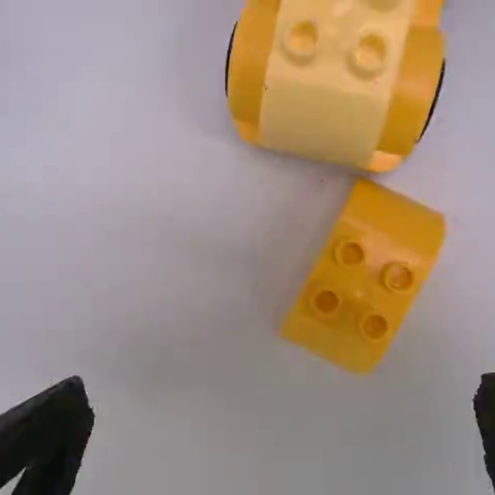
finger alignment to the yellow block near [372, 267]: Right: 1.1 inches, up: 0.6 inches.
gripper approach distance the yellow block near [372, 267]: 1.4 inches.
